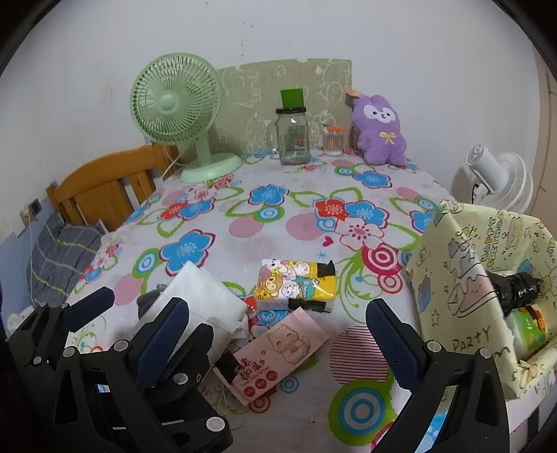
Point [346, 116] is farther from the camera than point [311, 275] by 13 inches.
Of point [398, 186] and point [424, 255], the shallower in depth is point [424, 255].
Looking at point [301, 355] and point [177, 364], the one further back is point [301, 355].
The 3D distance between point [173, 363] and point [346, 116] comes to 26 inches.
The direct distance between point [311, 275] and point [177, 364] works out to 6 inches.
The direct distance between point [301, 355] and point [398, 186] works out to 15 inches.
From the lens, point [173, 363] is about 3 inches away.
